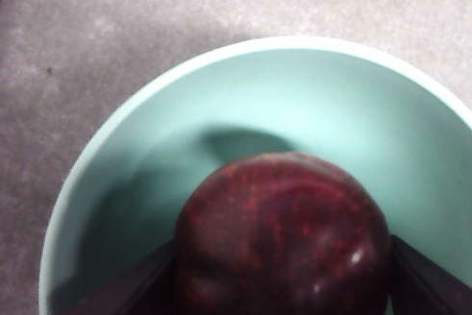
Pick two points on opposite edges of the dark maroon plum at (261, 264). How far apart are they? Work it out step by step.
True span ≈ 5.1 cm
Edges: (177, 264), (389, 264)
Span in pixels = 389 - 177 = 212 px
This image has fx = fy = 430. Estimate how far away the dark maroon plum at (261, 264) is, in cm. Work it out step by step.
Distance from the camera = focal length * true span / span in pixels = 430 * 5.1 / 212 = 10.3 cm
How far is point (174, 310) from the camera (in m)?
0.11
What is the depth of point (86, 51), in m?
0.17
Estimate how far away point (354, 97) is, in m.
0.14
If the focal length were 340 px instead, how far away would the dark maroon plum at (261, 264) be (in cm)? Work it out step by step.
Distance from the camera = focal length * true span / span in pixels = 340 * 5.1 / 212 = 8.2 cm
